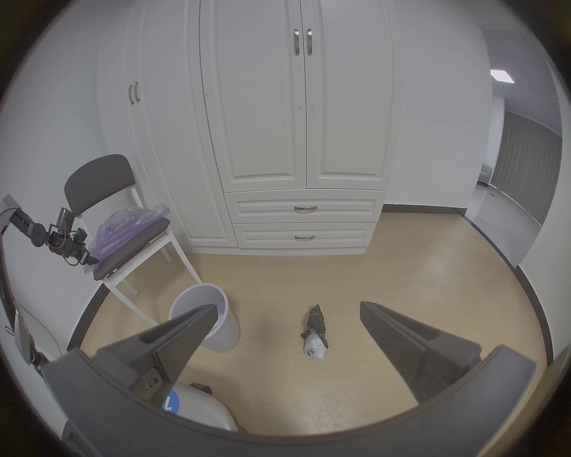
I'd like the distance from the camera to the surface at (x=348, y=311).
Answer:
Depth: 64.7 cm.
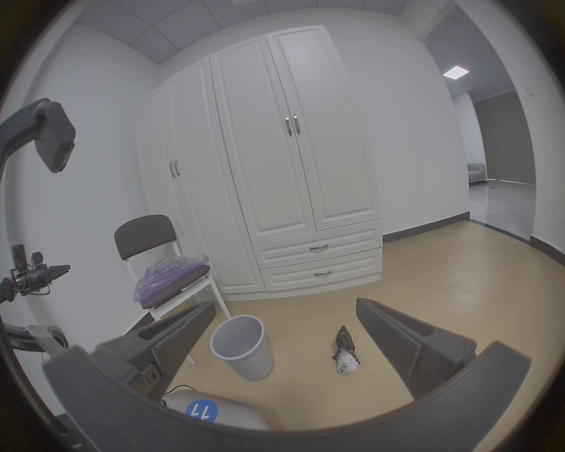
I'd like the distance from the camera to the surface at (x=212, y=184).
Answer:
Depth: 85.4 cm.
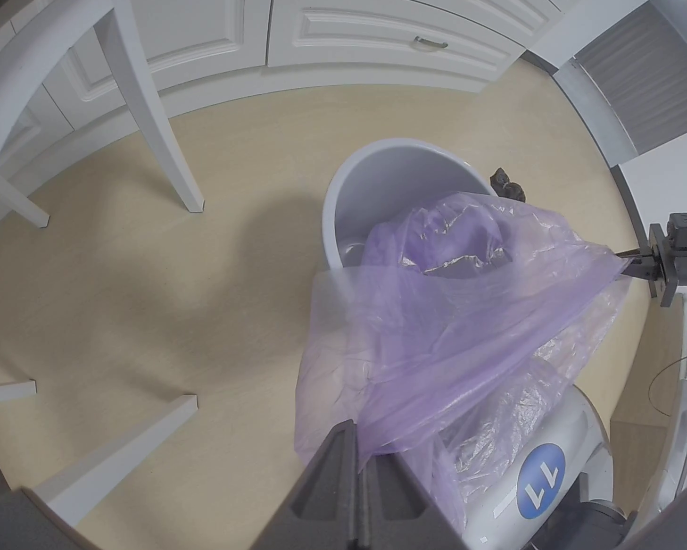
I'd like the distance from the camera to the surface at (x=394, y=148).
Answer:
Depth: 23.7 cm.
